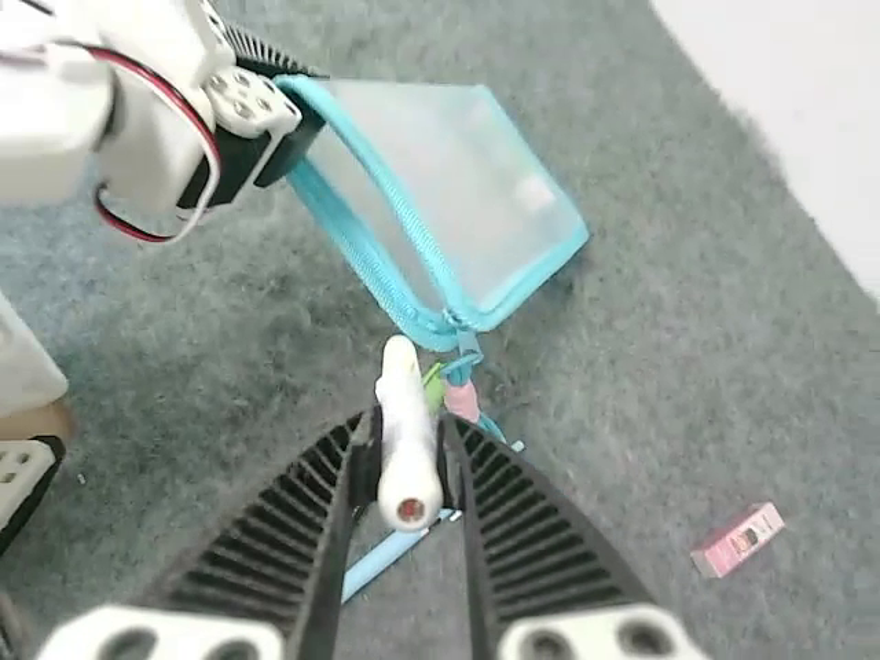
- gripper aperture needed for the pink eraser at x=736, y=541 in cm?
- Maybe 2.0 cm.
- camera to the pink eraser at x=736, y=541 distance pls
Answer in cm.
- That's 37.1 cm.
